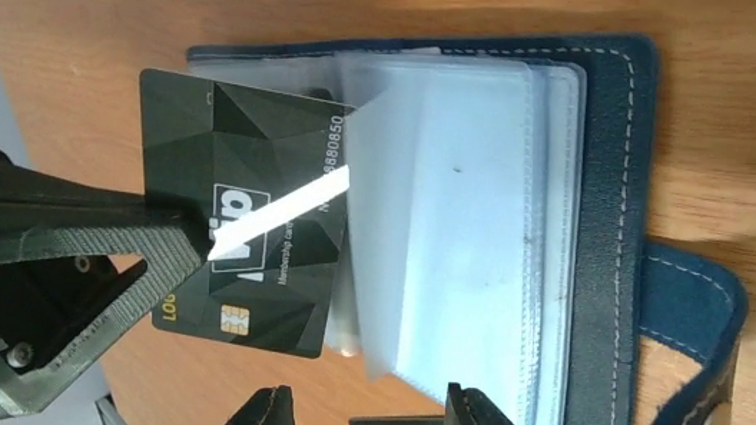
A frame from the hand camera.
### Which way, left or right, should the card holder @ (637, 285) be dragged across the image to reach the black VIP credit card @ (228, 148)?
A. left
B. right
A. left

### To get the card holder @ (637, 285) to the black VIP credit card @ (228, 148), which way does it have to go in the frame: down or up?
A. up
B. down
A. up

